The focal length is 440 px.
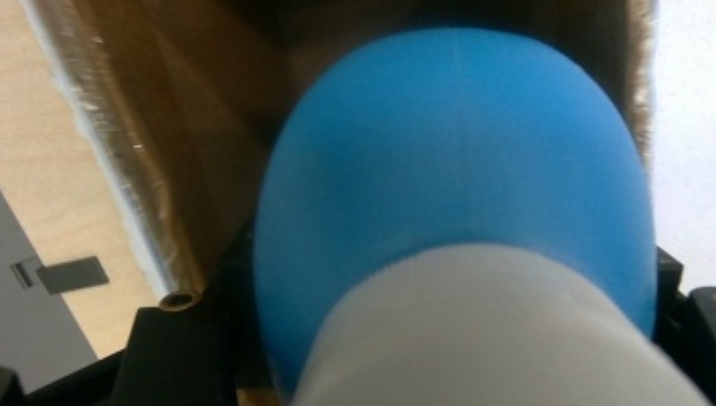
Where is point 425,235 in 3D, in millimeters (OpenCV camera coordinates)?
(12, 6, 74)

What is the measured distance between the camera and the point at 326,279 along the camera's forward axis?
0.079 metres

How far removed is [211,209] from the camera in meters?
0.104

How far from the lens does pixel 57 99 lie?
268mm

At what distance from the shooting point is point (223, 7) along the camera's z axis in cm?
14.8

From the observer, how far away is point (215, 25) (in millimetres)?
138

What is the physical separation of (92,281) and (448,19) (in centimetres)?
29.0

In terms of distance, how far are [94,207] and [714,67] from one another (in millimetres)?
374

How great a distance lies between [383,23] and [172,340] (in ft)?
0.629

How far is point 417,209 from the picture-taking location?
2.97 inches

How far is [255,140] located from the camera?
0.501 feet

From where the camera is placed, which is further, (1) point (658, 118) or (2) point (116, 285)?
(2) point (116, 285)

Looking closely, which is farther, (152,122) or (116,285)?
(116,285)

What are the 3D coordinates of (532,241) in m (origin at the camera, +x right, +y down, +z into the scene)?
(0.030, 0.007, 0.073)

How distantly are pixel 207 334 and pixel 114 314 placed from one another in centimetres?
29.2

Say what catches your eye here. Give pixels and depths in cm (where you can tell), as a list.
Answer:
- blue bottle (454, 182): 7.5 cm
- white cap (500, 364)

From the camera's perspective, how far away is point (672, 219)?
25.1 centimetres

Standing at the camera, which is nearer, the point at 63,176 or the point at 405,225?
the point at 405,225
